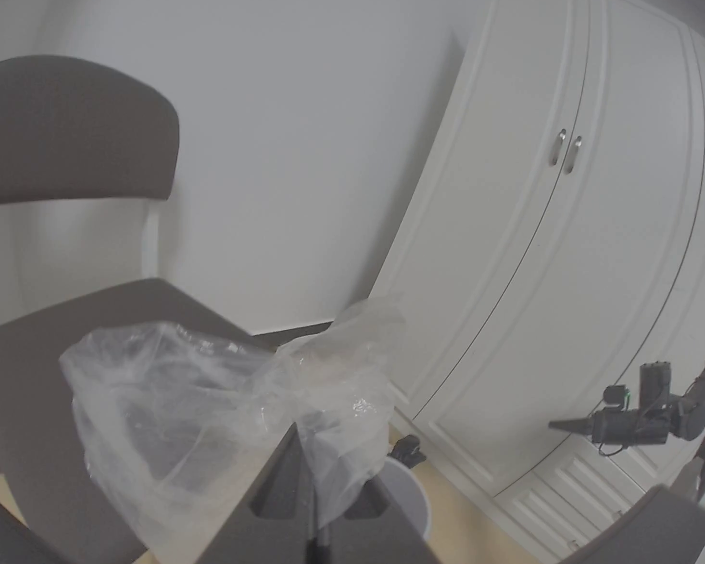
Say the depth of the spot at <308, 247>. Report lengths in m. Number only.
0.882
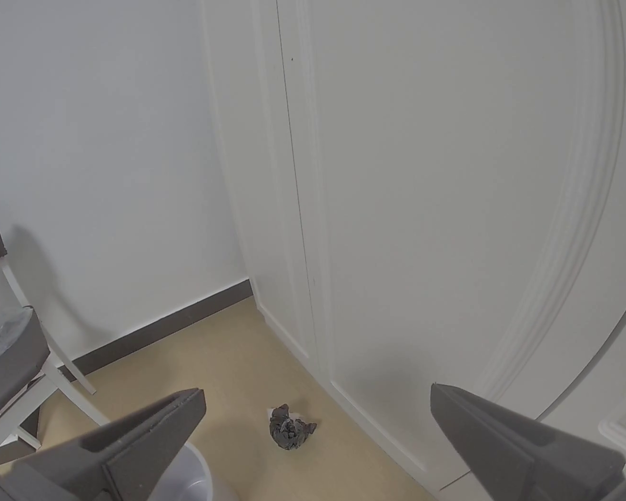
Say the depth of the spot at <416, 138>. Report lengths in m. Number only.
0.194
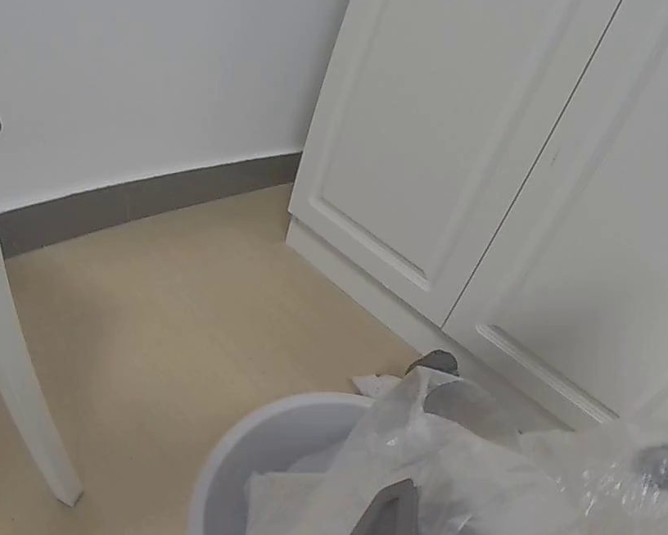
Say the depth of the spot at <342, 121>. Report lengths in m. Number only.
0.727
